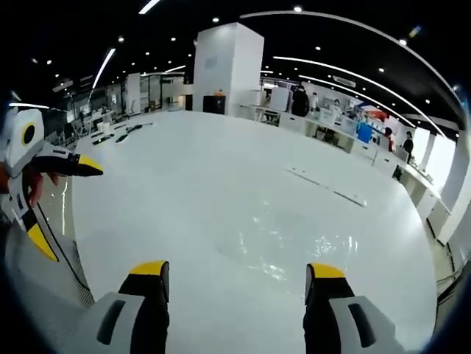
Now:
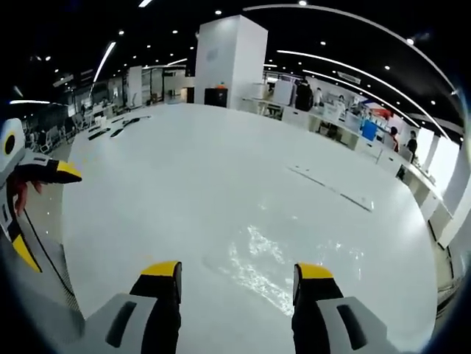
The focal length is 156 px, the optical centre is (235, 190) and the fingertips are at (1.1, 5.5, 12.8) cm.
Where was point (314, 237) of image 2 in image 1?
[313, 231]
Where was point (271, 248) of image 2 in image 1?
[274, 241]
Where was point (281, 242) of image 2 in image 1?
[282, 236]
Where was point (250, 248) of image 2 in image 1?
[255, 242]
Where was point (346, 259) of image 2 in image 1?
[341, 250]
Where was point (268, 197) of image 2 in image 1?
[268, 196]
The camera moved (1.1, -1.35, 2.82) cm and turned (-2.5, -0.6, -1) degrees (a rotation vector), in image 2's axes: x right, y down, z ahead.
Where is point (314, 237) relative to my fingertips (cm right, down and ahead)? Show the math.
In image 1: (313, 231)
Lens distortion: significant, but it mostly cancels in the depth
With the camera's turn undone = (313, 231) rotated by (2.5, 0.6, 1) degrees = (314, 225)
Parallax in y = 225 - 237 = -12 px
Pixels from centre = 225 - 190 = 35 px
Depth = (focal length × move down - pixels from centre × move ahead) / parallax = (156 × (-1.35) - 35 × 2.82) / (-12) = (-210.6 - 98.7) / (-12) = -309.3 / (-12) = 25.8 cm
Right of the camera ≈ 14.8 cm
Down from the camera ≈ 8.8 cm
Offset = (right, down, depth) - fingertips = (14.8, 8.8, 25.8) - (1.1, 5.5, 12.8) = (13.7, 3.3, 13.0) cm
Between the fingers? no
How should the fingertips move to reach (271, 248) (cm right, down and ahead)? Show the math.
In image 1: (274, 241)
Lens distortion: small
With the camera's turn undone = (274, 241) rotated by (2.5, 0.6, 1) degrees = (274, 234)
Parallax in y = 234 - 248 = -14 px
Pixels from centre = 234 - 190 = 44 px
Depth = (focal length × move down - pixels from centre × move ahead) / parallax = (156 × (-1.35) - 44 × 2.82) / (-14) = (-210.6 - 124.08) / (-14) = -334.68 / (-14) = 23.9 cm
Right of the camera ≈ 5.9 cm
Down from the camera ≈ 9.5 cm
Offset = (right, down, depth) - fingertips = (5.9, 9.5, 23.9) - (1.1, 5.5, 12.8) = (4.8, 4.0, 11.1) cm
Between the fingers? no
